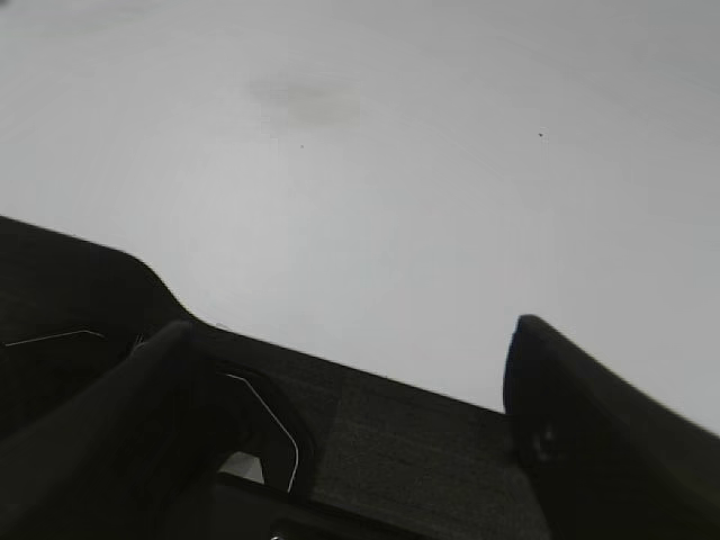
Is the surface at <5, 450> further away from the camera than the bench at pixel <449, 169>?
Answer:
No.
Depth comparison between the surface at <587, 144> and the surface at <654, 441>: which is farther?
Answer:
The surface at <587, 144>.
the surface at <241, 92> further than 700mm from cam
Answer:
No.
Tell me the distance between the camera and the surface at <117, 98>.
Answer:
313mm.
how far away is the surface at <294, 287> from the camera in this shot
Answer:
293mm.
